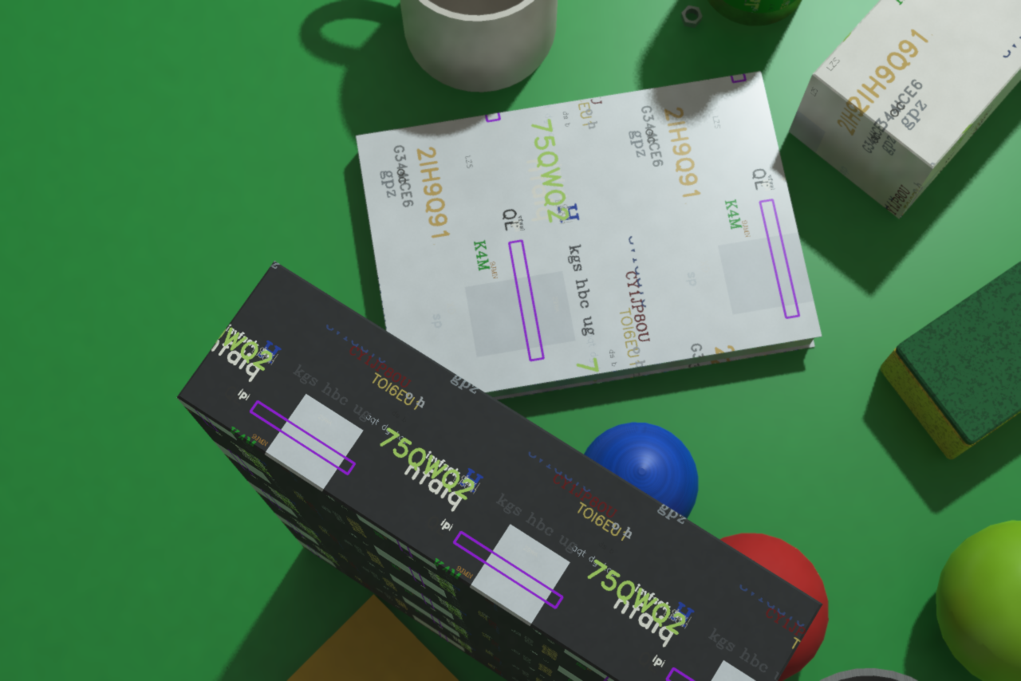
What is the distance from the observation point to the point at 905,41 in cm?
78.1

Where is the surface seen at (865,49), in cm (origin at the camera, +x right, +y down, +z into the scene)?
(16.9, -13.8, 78.0)

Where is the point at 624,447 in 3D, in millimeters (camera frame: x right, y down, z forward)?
(52, 49, 747)

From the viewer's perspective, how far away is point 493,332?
0.796 metres

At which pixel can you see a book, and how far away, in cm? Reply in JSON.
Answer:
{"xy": [590, 238], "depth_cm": 80.9}

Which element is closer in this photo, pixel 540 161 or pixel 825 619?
pixel 825 619

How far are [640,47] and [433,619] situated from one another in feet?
1.086

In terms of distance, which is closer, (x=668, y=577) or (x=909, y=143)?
(x=668, y=577)

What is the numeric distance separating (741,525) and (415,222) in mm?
217

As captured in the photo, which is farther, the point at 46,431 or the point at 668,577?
the point at 46,431

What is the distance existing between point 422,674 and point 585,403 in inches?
6.00

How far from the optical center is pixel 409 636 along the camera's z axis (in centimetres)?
77.4

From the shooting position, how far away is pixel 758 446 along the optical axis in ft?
2.628

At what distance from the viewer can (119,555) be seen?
2.584ft

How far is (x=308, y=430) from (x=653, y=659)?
0.397 feet

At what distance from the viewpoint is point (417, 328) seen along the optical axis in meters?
0.796

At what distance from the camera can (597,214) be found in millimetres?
812

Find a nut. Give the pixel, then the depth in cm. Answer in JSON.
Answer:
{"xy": [692, 10], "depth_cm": 86.0}

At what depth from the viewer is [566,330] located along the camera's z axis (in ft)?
2.612
